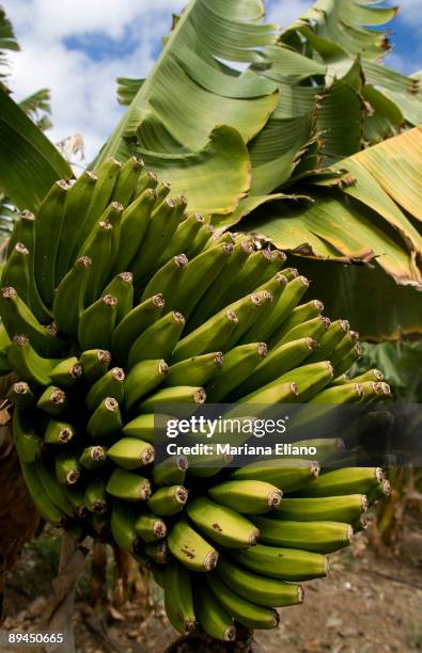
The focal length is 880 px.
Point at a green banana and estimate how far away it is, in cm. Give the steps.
Pixel: (49, 238)
Endpoints: (46, 304), (57, 181)
Size in pixels = sqrt((57 - 46)^2 + (304 - 181)^2) = 123 px
Physical size ≈ 14.0 cm
Depth = focal length * physical size / size in pixels = 880 * 14.0 / 123 = 100.2 cm
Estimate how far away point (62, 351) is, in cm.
100.6
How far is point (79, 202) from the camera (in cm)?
101.0
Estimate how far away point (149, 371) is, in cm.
92.8
